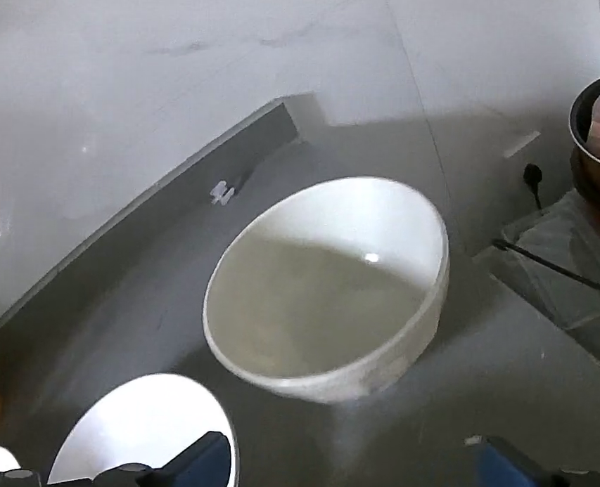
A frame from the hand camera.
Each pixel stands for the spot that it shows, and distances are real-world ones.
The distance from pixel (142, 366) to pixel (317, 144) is 314 mm.
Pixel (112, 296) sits 508 mm from the camera.
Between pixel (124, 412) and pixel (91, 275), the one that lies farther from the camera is pixel (91, 275).
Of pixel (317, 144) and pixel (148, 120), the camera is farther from pixel (317, 144).
